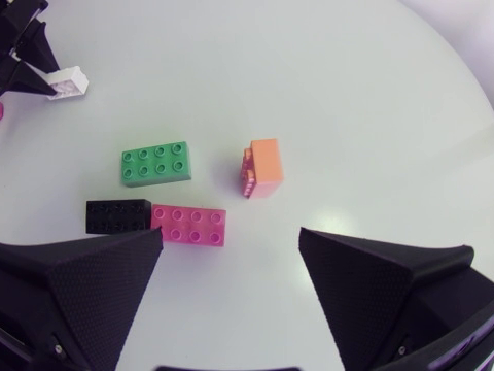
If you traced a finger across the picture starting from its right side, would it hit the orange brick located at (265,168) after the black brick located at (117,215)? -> no
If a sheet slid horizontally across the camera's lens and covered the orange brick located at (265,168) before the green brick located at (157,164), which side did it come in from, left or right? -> right
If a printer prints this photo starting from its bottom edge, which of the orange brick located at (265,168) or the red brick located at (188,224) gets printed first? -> the red brick
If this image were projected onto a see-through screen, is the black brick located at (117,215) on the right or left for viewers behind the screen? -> right
